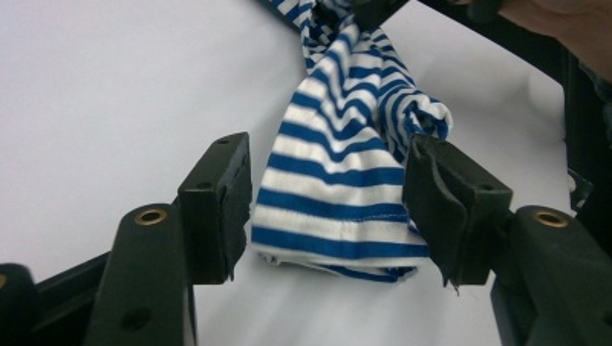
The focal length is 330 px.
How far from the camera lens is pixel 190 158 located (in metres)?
0.188

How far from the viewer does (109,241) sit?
14.8cm

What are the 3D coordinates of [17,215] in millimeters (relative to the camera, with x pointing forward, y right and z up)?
(143, -126, -18)

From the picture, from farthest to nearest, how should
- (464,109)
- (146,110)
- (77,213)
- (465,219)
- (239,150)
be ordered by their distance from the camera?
(464,109) > (146,110) > (77,213) > (239,150) > (465,219)

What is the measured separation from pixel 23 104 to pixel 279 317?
0.578 ft

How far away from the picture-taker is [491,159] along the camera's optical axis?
10.98 inches

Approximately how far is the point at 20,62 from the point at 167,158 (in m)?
0.111

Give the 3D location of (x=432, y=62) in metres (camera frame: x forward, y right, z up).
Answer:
(0.360, 0.137, 0.121)

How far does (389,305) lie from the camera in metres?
0.169

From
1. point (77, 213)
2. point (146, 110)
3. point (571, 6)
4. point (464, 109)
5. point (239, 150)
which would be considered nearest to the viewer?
point (239, 150)

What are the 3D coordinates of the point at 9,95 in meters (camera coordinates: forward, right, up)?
(0.179, -0.161, 0.042)

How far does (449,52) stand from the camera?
1.272 feet

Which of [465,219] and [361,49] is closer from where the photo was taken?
[465,219]

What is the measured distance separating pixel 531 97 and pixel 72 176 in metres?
0.447

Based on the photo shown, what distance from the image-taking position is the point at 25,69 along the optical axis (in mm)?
193

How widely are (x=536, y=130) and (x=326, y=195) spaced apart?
289mm

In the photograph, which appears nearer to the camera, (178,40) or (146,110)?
(146,110)

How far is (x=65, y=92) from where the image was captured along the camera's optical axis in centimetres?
19.1

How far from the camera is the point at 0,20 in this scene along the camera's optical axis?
211 millimetres

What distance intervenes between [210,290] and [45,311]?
91 mm

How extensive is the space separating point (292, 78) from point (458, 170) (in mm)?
201

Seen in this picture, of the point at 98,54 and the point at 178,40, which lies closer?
the point at 98,54

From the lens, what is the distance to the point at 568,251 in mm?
61
